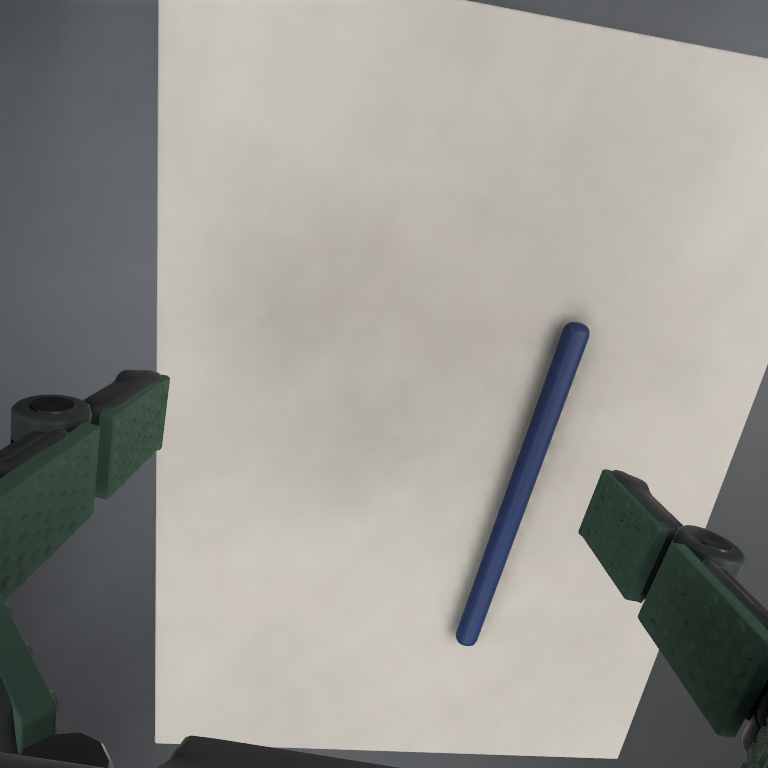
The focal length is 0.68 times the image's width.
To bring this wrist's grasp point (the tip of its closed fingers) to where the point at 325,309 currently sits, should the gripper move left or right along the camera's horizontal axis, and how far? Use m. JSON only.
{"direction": "left", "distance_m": 0.025}

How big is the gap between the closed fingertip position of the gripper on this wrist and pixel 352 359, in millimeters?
76

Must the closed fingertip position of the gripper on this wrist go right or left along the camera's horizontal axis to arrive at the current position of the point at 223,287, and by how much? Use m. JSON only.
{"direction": "left", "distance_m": 0.067}

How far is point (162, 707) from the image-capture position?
0.957 feet

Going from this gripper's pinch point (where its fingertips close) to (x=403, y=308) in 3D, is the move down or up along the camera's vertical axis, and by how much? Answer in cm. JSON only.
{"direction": "up", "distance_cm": 5.6}

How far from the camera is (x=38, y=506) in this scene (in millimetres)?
101

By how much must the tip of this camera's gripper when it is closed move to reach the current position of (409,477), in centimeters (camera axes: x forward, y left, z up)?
(8.7, -1.2, -2.2)

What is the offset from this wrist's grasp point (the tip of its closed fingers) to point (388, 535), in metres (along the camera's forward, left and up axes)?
(0.097, -0.002, -0.053)

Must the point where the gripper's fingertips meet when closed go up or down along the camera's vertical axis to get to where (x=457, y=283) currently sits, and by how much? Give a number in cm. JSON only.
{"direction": "up", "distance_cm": 6.7}

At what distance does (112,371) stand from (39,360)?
3.0 cm

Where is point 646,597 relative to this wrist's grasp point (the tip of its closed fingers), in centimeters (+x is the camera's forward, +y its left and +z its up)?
(-3.1, -6.8, -3.2)

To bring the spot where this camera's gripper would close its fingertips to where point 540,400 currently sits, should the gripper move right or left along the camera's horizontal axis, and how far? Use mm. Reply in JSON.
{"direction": "right", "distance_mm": 71}

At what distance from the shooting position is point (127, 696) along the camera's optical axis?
0.956 ft

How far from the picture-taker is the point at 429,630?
0.287 m

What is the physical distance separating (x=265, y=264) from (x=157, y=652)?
213mm

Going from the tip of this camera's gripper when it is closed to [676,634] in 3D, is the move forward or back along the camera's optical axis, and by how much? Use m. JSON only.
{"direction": "back", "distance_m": 0.045}

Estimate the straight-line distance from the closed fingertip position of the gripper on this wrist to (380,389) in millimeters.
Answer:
75

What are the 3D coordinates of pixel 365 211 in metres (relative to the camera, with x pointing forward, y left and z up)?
(0.215, 0.008, 0.070)

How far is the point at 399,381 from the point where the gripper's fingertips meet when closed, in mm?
76

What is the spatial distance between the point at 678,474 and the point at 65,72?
0.318 meters
